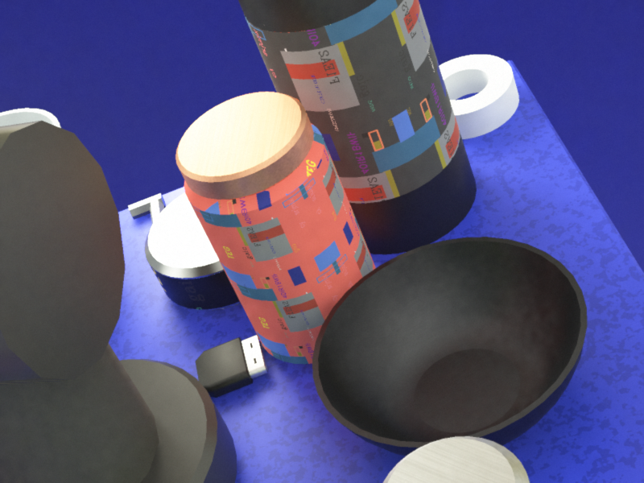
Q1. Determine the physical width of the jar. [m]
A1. 0.071 m

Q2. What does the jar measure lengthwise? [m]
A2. 0.119 m

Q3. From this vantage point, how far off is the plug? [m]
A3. 0.682 m

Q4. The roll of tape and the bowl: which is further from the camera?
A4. the roll of tape

